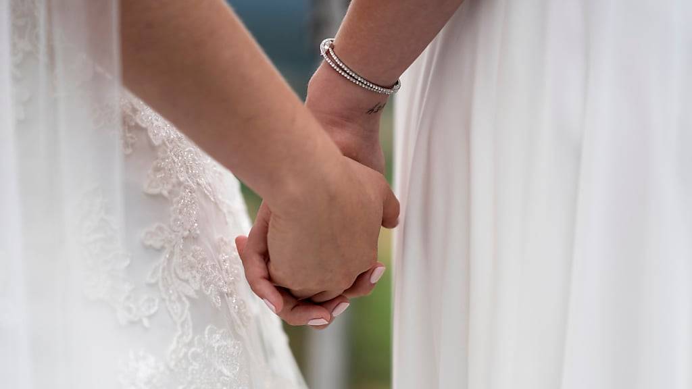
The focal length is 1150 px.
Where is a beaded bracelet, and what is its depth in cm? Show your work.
Position in the image: (349, 73)
Endpoints: (319, 49), (392, 94)
Size in pixels = √((392 − 319)² + (94 − 49)²) = 86 px
Physical size ≈ 5.8 cm
Distance from the camera = focal length × physical size / size in pixels = 1150 × 5.8 / 86 = 77.6 cm
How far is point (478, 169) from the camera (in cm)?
73.2
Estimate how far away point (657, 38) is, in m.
0.653
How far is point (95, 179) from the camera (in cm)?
61.8
